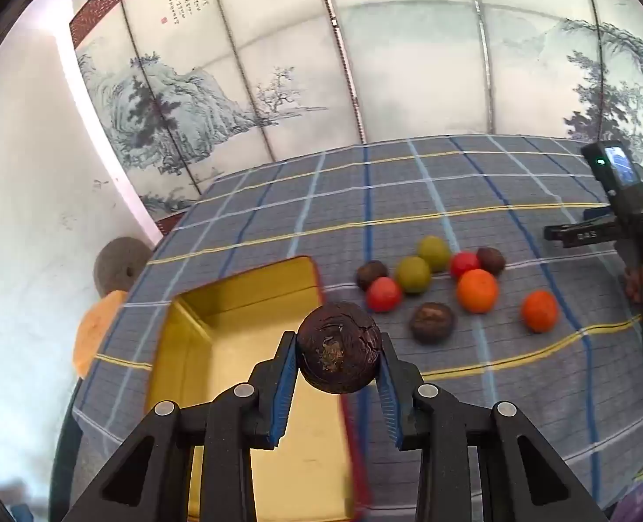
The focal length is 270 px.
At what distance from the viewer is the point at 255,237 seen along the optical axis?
0.41 metres

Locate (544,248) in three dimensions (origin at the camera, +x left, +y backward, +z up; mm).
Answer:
(-269, -242, 18)

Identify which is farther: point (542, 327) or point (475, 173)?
point (475, 173)

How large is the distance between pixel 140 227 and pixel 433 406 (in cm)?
197.9

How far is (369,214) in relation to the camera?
38.0cm

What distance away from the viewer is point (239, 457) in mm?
49

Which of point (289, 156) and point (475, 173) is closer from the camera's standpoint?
point (475, 173)

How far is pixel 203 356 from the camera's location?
0.27m

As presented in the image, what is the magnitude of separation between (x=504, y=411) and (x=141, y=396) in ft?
1.15

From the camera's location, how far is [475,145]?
0.49 m

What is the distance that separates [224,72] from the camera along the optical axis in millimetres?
926

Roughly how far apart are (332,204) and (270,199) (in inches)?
5.54

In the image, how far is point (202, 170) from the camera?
4.222ft

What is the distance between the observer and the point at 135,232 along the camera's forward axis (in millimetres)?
1503

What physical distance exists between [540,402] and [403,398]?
17.3 centimetres

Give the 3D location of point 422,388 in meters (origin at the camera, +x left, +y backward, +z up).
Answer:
(-0.032, -0.074, -0.040)

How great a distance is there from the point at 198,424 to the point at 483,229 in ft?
1.14

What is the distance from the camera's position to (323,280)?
0.31 metres

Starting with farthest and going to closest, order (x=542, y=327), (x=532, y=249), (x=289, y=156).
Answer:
(x=289, y=156)
(x=532, y=249)
(x=542, y=327)

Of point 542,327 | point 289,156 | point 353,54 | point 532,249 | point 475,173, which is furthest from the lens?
point 289,156

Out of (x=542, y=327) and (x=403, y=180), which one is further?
(x=403, y=180)

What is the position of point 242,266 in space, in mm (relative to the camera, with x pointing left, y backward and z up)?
(111, -369, -7)

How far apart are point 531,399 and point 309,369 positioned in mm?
185
